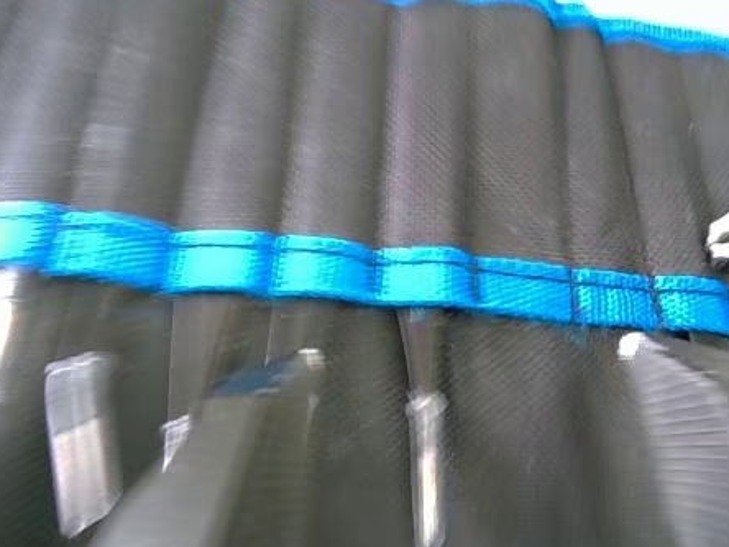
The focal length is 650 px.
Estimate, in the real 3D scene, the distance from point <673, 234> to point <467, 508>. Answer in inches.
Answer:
They're about 3.1 inches apart.
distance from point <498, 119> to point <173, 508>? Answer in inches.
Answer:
Approximately 4.5 inches.
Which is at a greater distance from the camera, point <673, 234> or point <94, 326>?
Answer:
The more distant is point <673, 234>.
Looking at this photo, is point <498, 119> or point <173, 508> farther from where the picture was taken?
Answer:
Point <498, 119> is the farther one.
